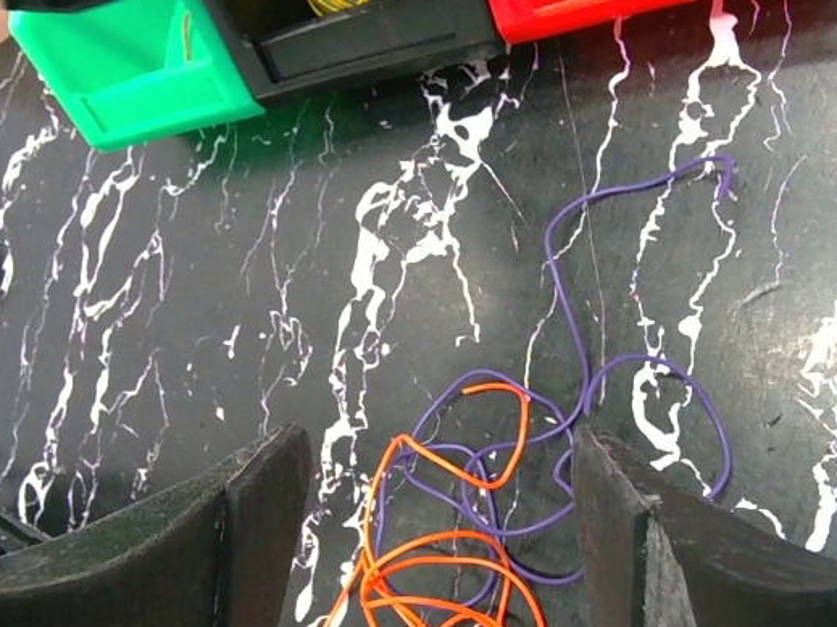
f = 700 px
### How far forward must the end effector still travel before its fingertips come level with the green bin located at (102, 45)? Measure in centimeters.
Close to 27.4 centimeters.

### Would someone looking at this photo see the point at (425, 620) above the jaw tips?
No.

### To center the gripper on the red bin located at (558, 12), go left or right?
Right, that's it.

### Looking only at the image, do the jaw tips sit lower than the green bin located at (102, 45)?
Yes.

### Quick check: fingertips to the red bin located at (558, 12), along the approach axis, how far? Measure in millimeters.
It's 156 millimeters.

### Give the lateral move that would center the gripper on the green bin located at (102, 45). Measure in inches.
From here, 7.1 inches to the left.

